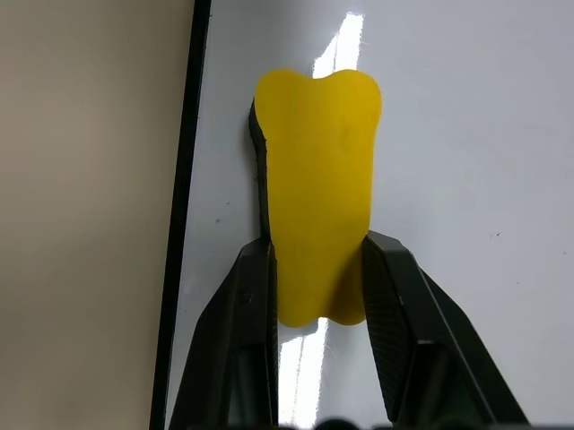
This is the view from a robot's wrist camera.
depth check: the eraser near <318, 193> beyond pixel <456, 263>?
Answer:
no
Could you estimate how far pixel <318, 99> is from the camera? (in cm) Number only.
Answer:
8.4
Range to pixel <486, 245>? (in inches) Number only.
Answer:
4.8
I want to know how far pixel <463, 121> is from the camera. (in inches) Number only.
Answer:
4.5
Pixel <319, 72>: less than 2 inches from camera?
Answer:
no
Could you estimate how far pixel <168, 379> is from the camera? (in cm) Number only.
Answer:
10.6
